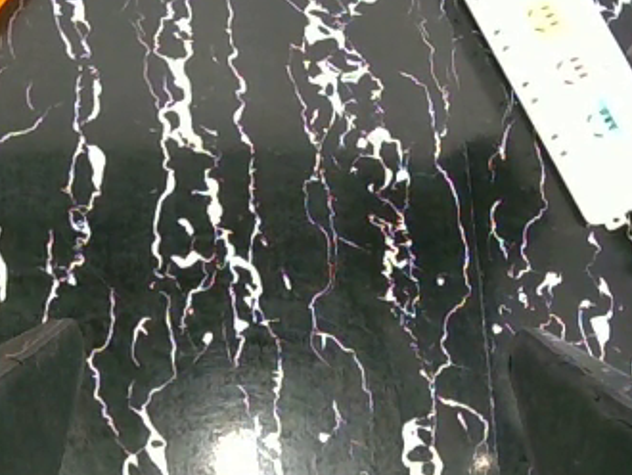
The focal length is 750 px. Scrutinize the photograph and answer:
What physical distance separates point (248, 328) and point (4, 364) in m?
0.331

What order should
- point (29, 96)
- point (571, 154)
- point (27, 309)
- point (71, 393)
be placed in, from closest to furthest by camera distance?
point (71, 393), point (27, 309), point (29, 96), point (571, 154)

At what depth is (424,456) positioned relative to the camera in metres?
0.455

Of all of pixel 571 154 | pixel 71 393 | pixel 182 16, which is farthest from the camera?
pixel 571 154

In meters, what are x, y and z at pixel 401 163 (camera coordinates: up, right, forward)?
(0.049, 0.056, 0.499)

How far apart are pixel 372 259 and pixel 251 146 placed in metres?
0.104

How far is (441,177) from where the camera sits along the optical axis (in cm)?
50.5

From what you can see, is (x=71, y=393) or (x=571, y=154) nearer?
(x=71, y=393)

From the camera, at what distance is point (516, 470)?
469 millimetres

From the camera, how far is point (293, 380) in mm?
444

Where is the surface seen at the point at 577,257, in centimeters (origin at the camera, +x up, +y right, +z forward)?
(-1.4, 18.1, 51.9)

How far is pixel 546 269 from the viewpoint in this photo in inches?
20.08

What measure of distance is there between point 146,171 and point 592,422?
37.3 centimetres

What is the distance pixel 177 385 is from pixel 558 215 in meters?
0.285

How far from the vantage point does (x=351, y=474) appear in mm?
440

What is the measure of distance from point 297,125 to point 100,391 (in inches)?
8.05

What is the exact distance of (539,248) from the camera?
512 mm

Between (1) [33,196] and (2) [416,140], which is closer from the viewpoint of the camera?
(1) [33,196]

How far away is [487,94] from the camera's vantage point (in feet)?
1.741

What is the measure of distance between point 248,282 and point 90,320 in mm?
94

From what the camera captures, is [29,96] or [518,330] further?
[518,330]

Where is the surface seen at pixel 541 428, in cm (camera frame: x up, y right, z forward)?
(-3.5, 4.1, 13.6)

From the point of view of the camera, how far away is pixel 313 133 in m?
0.486
